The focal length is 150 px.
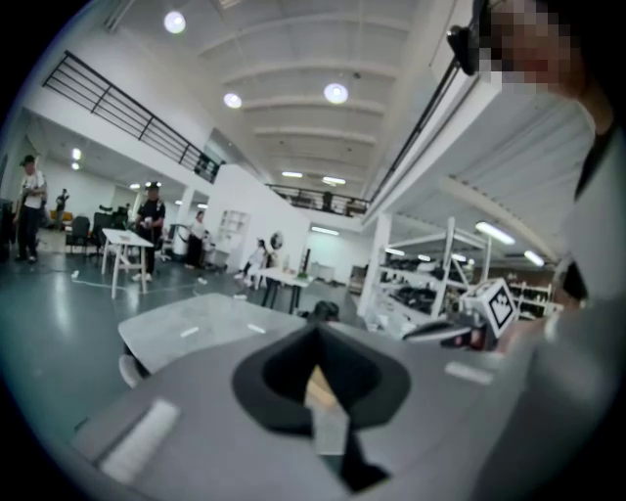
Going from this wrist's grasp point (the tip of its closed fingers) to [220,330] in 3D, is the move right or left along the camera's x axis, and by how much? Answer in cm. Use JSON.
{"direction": "left", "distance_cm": 38.7}

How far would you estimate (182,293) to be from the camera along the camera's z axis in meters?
1.851

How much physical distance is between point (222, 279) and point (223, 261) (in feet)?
4.043

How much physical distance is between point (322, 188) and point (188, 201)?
7802 millimetres

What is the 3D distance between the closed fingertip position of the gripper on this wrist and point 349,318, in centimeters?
313.2

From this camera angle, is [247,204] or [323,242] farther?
[323,242]

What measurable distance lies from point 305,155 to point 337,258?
5508mm

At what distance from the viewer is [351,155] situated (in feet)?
19.799

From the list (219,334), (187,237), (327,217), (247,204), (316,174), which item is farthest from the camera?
(316,174)

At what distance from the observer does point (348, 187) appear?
866.6 centimetres

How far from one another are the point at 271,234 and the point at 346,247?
3.174m

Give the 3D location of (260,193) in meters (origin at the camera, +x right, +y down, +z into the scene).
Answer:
(-1.644, -1.784, 4.204)

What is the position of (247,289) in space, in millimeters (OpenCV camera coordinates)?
(-1450, 834, 3010)

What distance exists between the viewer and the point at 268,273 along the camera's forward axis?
1.887 m

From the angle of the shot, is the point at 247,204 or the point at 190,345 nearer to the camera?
the point at 190,345

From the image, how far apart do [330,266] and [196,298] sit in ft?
17.912

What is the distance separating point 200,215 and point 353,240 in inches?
213.58

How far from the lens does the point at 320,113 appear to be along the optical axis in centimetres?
431.7

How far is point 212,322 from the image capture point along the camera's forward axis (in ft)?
1.728

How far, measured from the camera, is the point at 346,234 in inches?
236.66

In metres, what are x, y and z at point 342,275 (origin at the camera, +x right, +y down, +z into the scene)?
(1.172, 0.996, 5.900)

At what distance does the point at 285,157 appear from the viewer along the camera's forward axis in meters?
7.175

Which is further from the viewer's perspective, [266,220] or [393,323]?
[266,220]

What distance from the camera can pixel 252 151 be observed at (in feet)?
19.965

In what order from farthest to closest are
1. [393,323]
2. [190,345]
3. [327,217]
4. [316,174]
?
[316,174] > [327,217] > [393,323] > [190,345]

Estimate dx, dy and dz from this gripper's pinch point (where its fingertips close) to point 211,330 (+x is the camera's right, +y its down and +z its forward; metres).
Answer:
(-0.414, 0.261, 0.362)

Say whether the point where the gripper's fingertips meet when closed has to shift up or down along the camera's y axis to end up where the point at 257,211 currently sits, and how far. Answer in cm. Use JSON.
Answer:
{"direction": "up", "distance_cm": 123.9}
